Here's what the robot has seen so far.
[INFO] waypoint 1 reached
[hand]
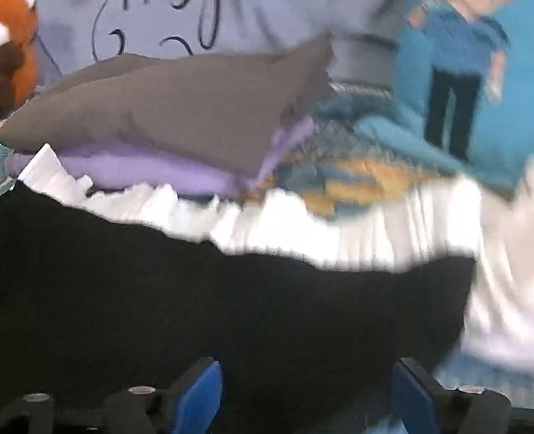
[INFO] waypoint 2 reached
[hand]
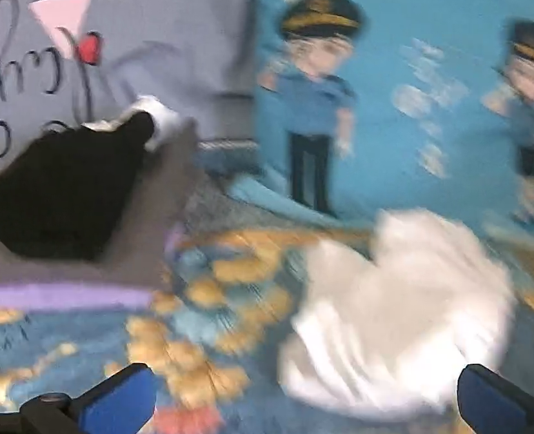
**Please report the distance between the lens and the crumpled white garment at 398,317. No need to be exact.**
36 cm, roughly.

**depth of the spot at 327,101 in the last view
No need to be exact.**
I'd say 52 cm.

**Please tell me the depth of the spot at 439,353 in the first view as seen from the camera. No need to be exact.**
About 23 cm from the camera.

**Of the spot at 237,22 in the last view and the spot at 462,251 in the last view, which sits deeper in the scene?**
That's the spot at 237,22 in the last view.

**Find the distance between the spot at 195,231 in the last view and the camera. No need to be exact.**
54 cm from the camera.

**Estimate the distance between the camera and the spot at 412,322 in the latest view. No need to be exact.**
35 cm, roughly.

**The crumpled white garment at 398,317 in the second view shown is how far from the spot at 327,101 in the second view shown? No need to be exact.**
Around 26 cm, point to point.

